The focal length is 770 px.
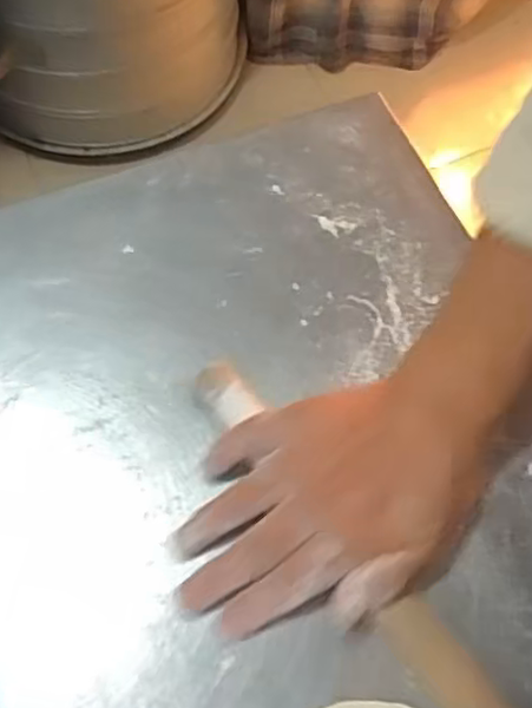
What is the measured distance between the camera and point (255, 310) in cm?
48.6

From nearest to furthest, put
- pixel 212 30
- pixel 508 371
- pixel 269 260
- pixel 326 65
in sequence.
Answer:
pixel 508 371, pixel 269 260, pixel 212 30, pixel 326 65

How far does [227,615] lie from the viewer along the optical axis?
0.41 metres

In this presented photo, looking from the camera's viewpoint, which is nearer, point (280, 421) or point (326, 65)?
point (280, 421)

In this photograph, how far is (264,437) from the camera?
1.391 ft

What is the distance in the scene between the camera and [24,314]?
1.562 feet

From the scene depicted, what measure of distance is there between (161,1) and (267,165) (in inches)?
31.53

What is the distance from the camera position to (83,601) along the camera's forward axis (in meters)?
0.42

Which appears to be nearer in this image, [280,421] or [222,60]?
[280,421]

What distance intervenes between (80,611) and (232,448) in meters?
0.11

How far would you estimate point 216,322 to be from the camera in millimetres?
482

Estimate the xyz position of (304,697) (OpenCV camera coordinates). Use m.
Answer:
(0.019, 0.166, 0.408)

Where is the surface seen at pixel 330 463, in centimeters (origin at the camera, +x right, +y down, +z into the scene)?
(3.3, 5.4, 41.0)

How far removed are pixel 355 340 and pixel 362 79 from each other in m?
1.32

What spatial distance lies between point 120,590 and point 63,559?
35 mm

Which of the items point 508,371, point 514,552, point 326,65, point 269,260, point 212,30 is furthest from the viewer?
point 326,65

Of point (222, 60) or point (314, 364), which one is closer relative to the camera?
point (314, 364)

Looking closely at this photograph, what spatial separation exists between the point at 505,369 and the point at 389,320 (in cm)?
11.1

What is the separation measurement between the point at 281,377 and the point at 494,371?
0.433 ft

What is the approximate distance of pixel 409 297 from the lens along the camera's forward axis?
19.46 inches

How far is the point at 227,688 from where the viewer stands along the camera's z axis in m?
0.41

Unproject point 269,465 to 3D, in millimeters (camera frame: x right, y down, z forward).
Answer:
(2, 56, 419)

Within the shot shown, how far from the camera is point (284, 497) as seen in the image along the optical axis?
41.2cm
